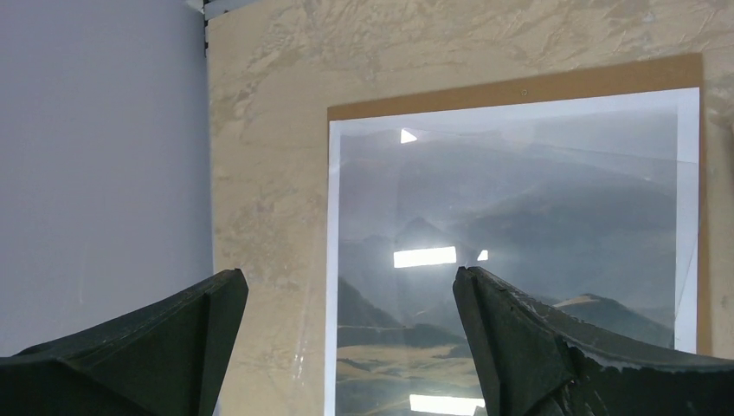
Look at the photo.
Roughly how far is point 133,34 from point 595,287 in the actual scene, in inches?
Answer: Around 20.5 inches
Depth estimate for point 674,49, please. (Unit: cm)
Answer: Around 26.5 centimetres
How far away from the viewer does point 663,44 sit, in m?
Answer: Around 0.268 metres
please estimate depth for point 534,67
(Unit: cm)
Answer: Around 30.3 centimetres
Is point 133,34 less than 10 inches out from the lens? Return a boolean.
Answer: False
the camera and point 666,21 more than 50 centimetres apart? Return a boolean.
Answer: False
